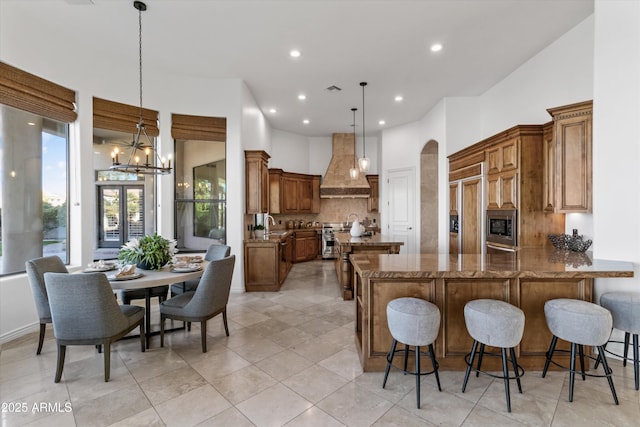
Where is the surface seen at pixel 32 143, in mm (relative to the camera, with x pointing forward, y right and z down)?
(3539, -3512, -855)

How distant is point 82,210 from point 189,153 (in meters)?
1.75

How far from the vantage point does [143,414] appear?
1938 millimetres

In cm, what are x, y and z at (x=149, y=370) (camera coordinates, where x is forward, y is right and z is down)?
(249, -146, 135)

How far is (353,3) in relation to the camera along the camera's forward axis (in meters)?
3.02

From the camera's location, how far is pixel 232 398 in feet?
6.96

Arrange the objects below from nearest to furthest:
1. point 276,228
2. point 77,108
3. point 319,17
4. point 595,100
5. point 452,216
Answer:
point 595,100 < point 319,17 < point 77,108 < point 452,216 < point 276,228

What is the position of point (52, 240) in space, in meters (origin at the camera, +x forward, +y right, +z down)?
(3.78, -3.49, 0.35)

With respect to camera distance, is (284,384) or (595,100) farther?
(595,100)

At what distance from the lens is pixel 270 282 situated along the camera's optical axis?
491cm

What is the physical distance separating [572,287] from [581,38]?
2.93 m

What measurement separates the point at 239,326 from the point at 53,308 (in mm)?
1739

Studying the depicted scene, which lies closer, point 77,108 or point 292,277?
point 77,108

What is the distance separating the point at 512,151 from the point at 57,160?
5.86m

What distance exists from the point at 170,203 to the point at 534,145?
523cm

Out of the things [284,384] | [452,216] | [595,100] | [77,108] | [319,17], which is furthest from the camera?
[452,216]

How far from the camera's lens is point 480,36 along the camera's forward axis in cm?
360

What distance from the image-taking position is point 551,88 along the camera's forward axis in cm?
376

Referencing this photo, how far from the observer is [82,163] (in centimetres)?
386

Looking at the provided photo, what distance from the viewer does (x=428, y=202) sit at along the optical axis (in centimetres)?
661

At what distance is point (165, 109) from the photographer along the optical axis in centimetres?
464

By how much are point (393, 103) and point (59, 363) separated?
20.0 ft
